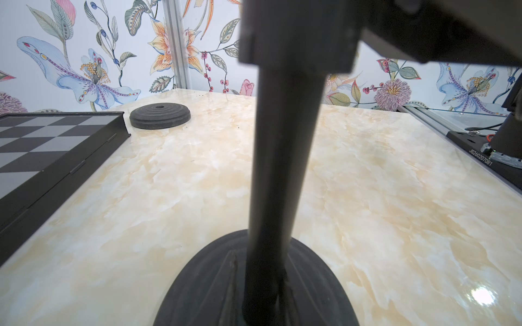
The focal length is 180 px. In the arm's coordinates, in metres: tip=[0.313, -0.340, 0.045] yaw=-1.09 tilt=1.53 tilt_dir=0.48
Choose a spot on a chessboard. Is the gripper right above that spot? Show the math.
Chessboard: at (55, 147)
Where the gripper would land: (256, 306)
Gap right in the image ~ -0.215 m
Gap up in the image ~ 0.116 m
Image right, in the arm's axes = (cos(yaw), sin(yaw)) = (cos(-1.09), sin(-1.09)) = (0.462, -0.887)
Image up, in the arm's axes = (-sin(yaw), cos(yaw)) = (0.887, 0.462)
Move = gap right * image right + gap up * image up = -0.215 * (0.462, -0.887) + 0.116 * (0.887, 0.462) = (0.004, 0.244) m
Goal = tip + move = (0.313, -0.340) + (0.004, 0.244) = (0.317, -0.096) m
Distance to move = sqrt(0.004**2 + 0.244**2) = 0.244 m
Lined up (within 0.02 m)? 0.244 >= 0.02, so no
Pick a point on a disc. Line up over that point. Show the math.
Disc: at (158, 116)
Where the gripper would land: (256, 306)
Gap right in the image ~ -0.188 m
Gap up in the image ~ 0.280 m
Image right, in the arm's axes = (cos(yaw), sin(yaw)) = (cos(-1.09), sin(-1.09)) = (0.462, -0.887)
Image up, in the arm's axes = (-sin(yaw), cos(yaw)) = (0.887, 0.462)
Move = gap right * image right + gap up * image up = -0.188 * (0.462, -0.887) + 0.280 * (0.887, 0.462) = (0.162, 0.296) m
Goal = tip + move = (0.313, -0.340) + (0.162, 0.296) = (0.475, -0.044) m
Distance to move = sqrt(0.162**2 + 0.296**2) = 0.337 m
Lined up already (within 0.02 m)? 0.337 >= 0.02, so no
